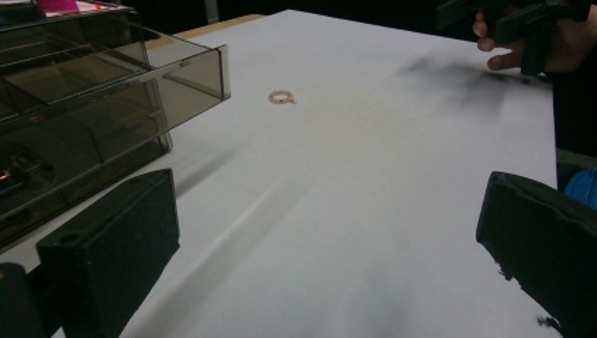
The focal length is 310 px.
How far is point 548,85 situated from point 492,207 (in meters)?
0.427

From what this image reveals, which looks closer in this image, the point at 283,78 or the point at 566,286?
the point at 566,286

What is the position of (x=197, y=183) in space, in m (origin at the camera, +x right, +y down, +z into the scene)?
(-0.073, 0.010, 0.222)

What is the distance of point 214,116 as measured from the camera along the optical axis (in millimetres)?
299

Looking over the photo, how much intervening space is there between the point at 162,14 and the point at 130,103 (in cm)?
240.3

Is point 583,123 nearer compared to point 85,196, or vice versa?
point 85,196

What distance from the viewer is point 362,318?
15.1 cm

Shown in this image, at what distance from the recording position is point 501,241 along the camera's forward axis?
79 millimetres

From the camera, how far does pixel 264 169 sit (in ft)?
0.780

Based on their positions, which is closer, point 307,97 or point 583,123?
point 307,97

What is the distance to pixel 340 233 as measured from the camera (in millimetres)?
193

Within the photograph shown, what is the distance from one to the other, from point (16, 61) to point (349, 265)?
0.293 metres

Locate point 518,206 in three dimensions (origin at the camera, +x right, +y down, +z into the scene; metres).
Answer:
(0.053, 0.009, 0.073)

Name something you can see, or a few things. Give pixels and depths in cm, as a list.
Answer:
- box (85,106): 11.6 cm

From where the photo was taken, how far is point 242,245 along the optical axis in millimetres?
182

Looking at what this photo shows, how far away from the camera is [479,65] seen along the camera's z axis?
1.424 feet

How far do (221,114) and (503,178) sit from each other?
0.864ft

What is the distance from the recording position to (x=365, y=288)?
0.164 meters
